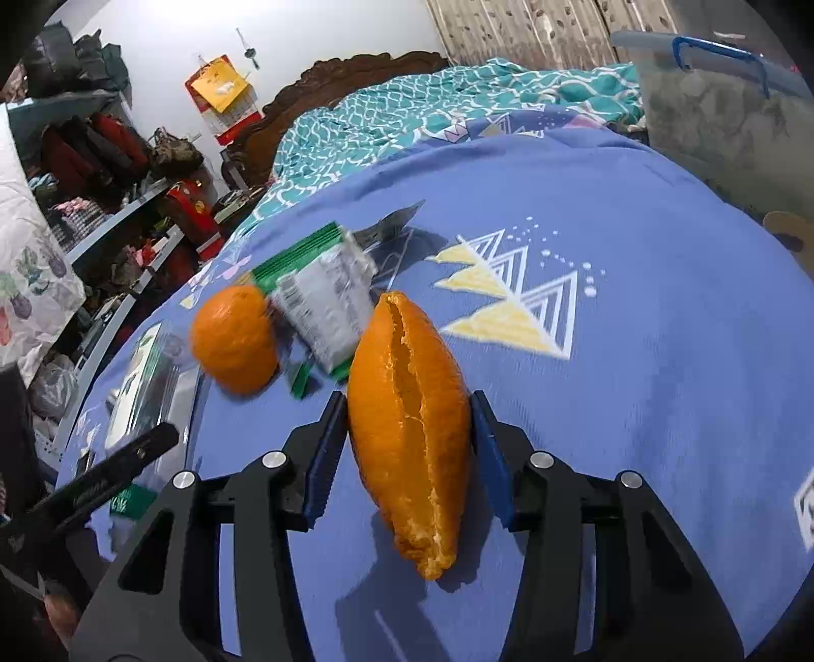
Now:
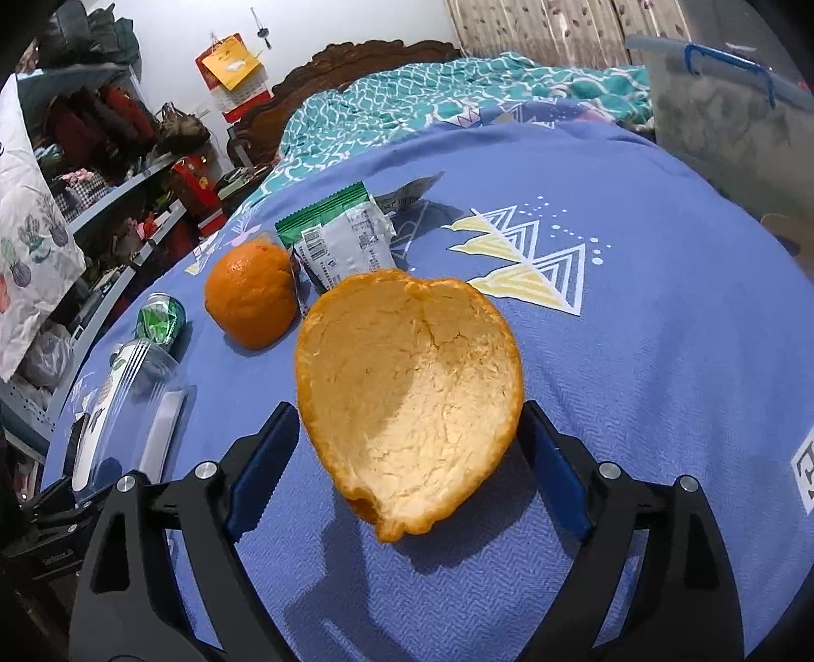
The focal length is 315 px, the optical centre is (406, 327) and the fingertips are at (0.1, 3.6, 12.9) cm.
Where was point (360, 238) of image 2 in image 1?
[336, 284]
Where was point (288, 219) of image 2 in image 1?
[265, 265]
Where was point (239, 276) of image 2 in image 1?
[220, 326]
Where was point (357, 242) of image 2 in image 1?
[332, 288]
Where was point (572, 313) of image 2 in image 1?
[561, 358]
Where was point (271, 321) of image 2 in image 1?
[256, 370]
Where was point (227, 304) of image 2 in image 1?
[211, 353]
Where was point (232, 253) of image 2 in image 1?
[214, 299]
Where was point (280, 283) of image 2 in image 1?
[262, 331]
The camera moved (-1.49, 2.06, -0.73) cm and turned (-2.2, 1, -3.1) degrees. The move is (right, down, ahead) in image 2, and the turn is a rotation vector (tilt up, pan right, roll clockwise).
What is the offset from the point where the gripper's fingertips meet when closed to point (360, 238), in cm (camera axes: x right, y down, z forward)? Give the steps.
In image 1: (336, 284)
Lens distortion: too large to triangulate
Depth: about 19.0 cm
Right of the camera: about -2.9 cm
Down from the camera: about -5.5 cm
Offset = (right, down, depth) - fingertips = (-2.9, -5.5, 19.0) - (0.1, 3.6, 12.9) = (-3.0, -9.1, 6.1) cm
If I closed now, would that point be between the fingertips? no
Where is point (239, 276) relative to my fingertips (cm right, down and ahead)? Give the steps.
In image 1: (220, 326)
Lens distortion: too large to triangulate
Depth: about 20.2 cm
Right of the camera: about -12.1 cm
Down from the camera: about -3.6 cm
Offset = (right, down, depth) - fingertips = (-12.1, -3.6, 20.2) - (0.1, 3.6, 12.9) = (-12.2, -7.2, 7.3) cm
If I closed now, would that point be between the fingertips? no
